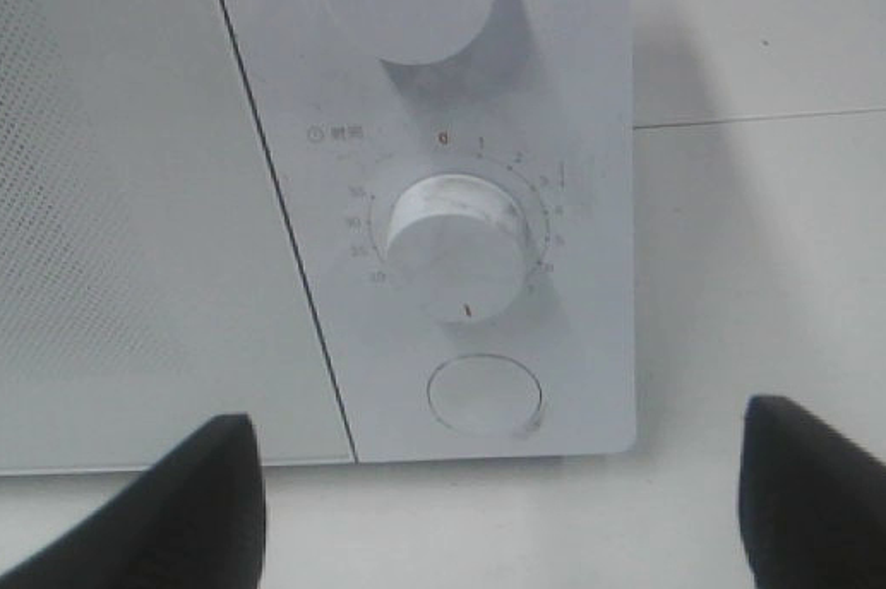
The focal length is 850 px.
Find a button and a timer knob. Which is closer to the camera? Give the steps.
Button: pixel (485, 392), depth: about 26.5 cm
Timer knob: pixel (456, 242), depth: about 21.2 cm
Compare the depths: 21.2 < 26.5
Closer: timer knob
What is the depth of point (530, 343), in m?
0.25
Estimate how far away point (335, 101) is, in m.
0.21
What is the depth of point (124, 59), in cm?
20.9
